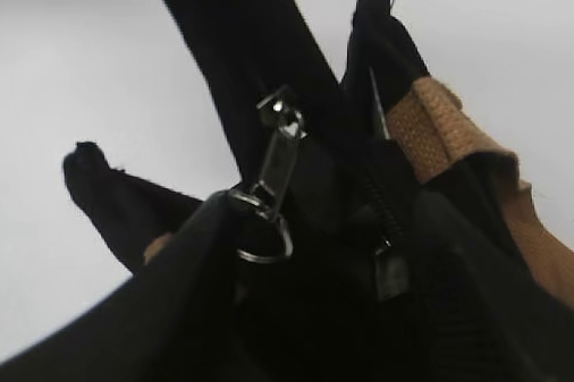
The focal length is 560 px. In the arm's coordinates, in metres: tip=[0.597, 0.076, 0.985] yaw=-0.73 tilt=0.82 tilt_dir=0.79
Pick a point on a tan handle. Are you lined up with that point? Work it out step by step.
Tan handle: at (452, 127)
Going straight down, the gripper lands at: (299, 311)
Gap right in the picture ≈ 0.032 m
Gap up in the picture ≈ 0.029 m
Picture right, in the arm's axes = (cos(yaw), sin(yaw)) = (cos(-0.73), sin(-0.73)) = (0.745, -0.667)
Picture up, in the arm's axes = (-sin(yaw), cos(yaw)) = (0.667, 0.745)
Move = gap right × picture right + gap up × picture up = 0.032 × (0.745, -0.667) + 0.029 × (0.667, 0.745) = (0.043, 0.000) m
New position = tip + move = (0.597, 0.076) + (0.043, 0.000) = (0.640, 0.076) m
Length of the move = √(0.043² + 0.000²) = 0.043 m
Lined up (within 0.02 m)? 0.043 ≥ 0.02, so no
